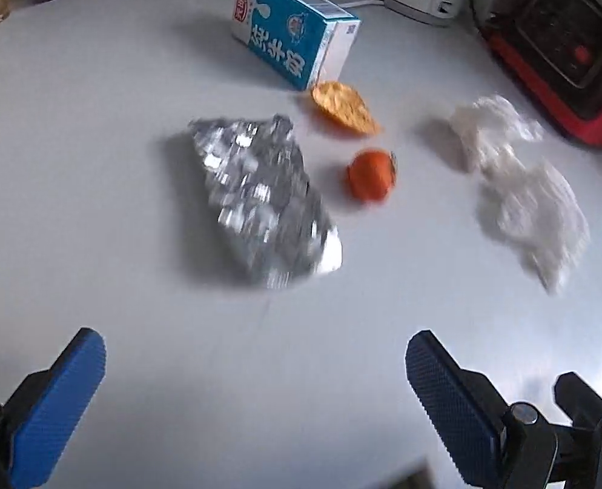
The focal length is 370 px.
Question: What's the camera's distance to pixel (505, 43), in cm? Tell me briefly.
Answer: Relative to the camera, pixel (505, 43) sits at a depth of 38.5 cm.

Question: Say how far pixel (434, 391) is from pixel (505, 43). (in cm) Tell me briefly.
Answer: Measured in 3D, the distance from pixel (434, 391) to pixel (505, 43) is 48.1 cm.

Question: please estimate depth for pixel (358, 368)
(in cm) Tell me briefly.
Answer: From where the picture was taken, pixel (358, 368) is about 18.2 cm away.

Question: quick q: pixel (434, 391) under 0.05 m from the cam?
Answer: no

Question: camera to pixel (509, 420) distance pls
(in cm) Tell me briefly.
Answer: Relative to the camera, pixel (509, 420) sits at a depth of 7.1 cm.

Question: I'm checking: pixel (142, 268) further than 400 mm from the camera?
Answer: no

